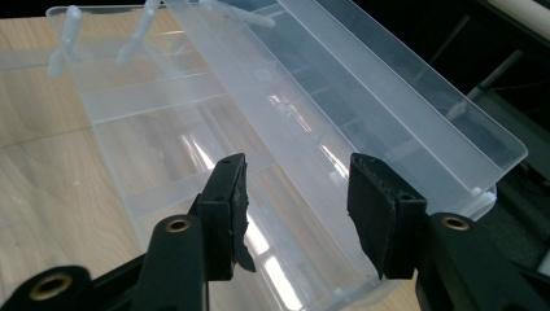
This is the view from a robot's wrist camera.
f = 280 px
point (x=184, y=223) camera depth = 6.9 cm
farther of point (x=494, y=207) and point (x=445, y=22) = point (x=445, y=22)
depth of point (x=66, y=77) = 36.7 cm
